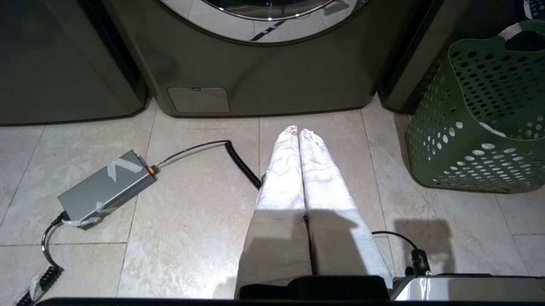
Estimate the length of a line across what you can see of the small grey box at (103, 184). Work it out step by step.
Actual size ≈ 10.9 cm
Edge pixels: (95, 172), (118, 207)
Size in the image = √((118 − 95)² + (207 − 172)²) = 42 px
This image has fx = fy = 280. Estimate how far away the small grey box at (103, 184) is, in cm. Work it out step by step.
Depth = focal length × actual size ÷ size in the image = 280 × 10.9 ÷ 42 = 72.7 cm
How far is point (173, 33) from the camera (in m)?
0.601
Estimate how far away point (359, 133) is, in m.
0.864
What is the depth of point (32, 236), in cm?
71.3
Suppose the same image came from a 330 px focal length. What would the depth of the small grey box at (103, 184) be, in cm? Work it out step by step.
Depth = focal length × actual size ÷ size in the image = 330 × 10.9 ÷ 42 = 85.6 cm
